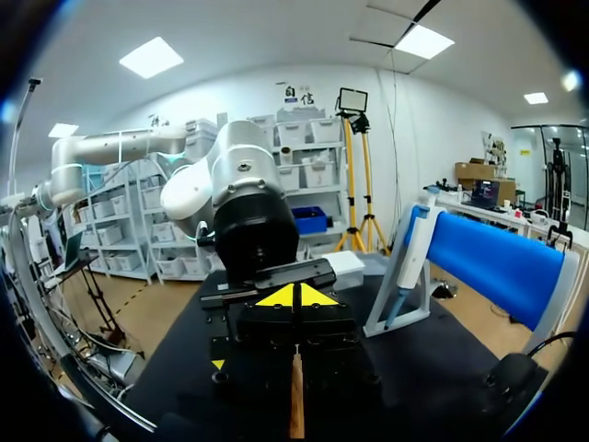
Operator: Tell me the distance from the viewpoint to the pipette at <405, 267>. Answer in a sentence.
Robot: The camera is separated from the pipette at <405, 267> by 0.23 metres.
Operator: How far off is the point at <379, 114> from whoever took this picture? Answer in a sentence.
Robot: The camera depth at the point at <379, 114> is 2.18 metres.
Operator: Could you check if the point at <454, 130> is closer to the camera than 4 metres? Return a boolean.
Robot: True
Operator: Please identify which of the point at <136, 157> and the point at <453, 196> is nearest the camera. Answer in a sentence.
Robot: Checking the point at <136, 157> against the point at <453, 196>, the one with less depth is the point at <136, 157>.
